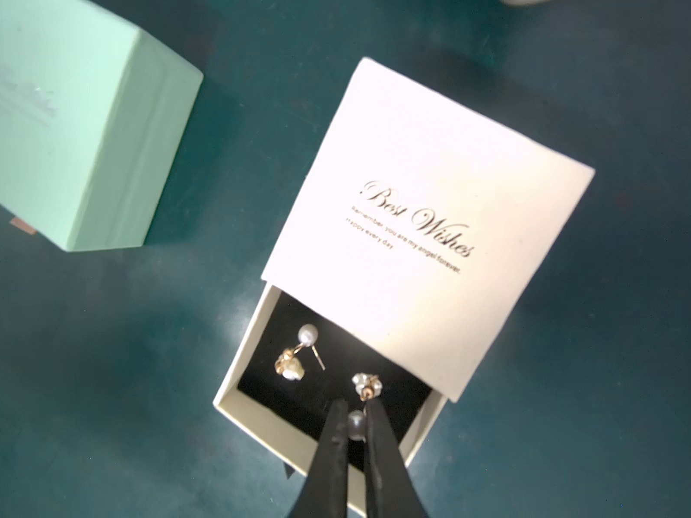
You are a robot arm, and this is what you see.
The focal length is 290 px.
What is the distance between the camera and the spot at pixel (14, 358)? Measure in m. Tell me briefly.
The depth is 0.195 metres.
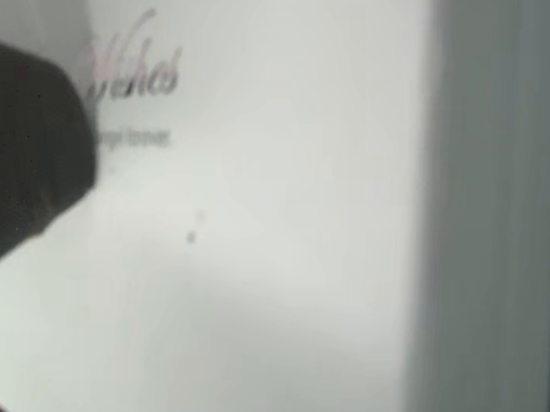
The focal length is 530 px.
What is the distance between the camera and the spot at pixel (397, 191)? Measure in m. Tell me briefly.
The depth is 0.043 metres.
